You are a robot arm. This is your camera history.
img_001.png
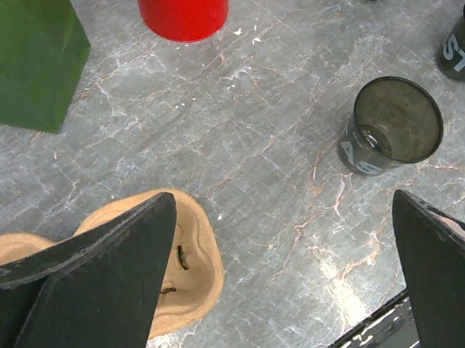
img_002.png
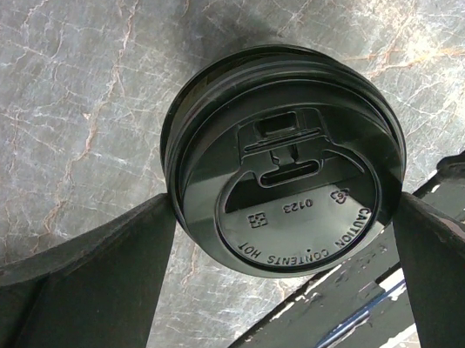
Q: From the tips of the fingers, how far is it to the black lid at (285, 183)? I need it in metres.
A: 0.023 m.
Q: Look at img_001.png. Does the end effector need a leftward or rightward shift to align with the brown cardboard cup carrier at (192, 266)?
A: Left.
